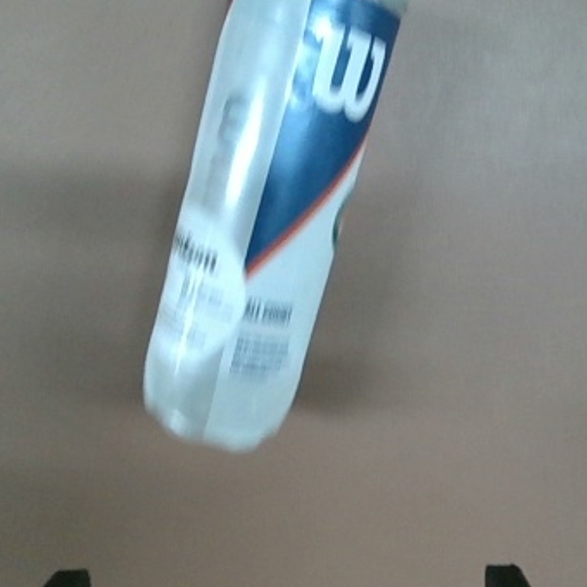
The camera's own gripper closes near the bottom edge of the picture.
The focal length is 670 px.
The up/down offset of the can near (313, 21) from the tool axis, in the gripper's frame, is 16 cm up.
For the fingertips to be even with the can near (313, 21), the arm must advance 10 cm.
